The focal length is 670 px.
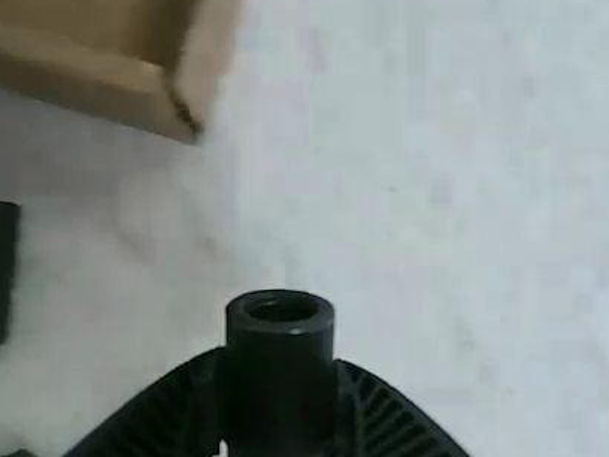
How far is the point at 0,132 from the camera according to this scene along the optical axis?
0.168m

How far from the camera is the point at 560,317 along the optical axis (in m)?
0.167

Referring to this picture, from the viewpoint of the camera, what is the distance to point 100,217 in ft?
0.549

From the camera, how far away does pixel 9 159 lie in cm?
16.8

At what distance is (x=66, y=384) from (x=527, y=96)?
0.441ft

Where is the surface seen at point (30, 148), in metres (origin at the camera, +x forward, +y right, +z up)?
(0.168, -0.068, 0.020)

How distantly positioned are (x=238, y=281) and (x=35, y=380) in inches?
2.21

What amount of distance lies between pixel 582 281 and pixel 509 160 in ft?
0.115

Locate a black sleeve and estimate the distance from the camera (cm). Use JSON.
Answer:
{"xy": [278, 424], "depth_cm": 11.3}

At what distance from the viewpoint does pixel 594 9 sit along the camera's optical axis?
0.169 meters

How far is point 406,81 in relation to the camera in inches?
6.64

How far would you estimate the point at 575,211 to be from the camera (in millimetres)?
168

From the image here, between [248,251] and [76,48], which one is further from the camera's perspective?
[248,251]

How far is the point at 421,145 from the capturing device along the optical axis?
0.168 meters

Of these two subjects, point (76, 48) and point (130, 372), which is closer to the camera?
point (76, 48)

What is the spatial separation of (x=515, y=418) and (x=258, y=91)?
0.338ft

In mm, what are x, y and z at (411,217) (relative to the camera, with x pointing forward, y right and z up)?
(168, 27, 3)
